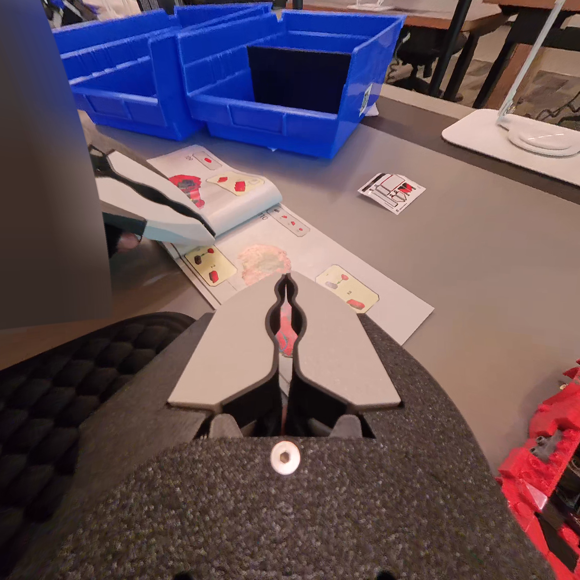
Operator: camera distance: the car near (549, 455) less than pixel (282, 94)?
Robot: Yes.
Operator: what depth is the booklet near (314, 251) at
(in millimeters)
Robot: The booklet near (314, 251) is at a depth of 227 mm.
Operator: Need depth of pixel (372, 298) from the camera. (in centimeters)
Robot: From the viewpoint of this photo, pixel (372, 298) is 20 cm away.
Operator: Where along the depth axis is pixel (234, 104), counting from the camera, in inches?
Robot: Pixel (234, 104) lies at roughly 11 in from the camera.
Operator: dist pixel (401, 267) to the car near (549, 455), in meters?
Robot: The car near (549, 455) lies at a distance from pixel (401, 267) of about 0.14 m.
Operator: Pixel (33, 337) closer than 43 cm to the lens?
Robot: Yes.
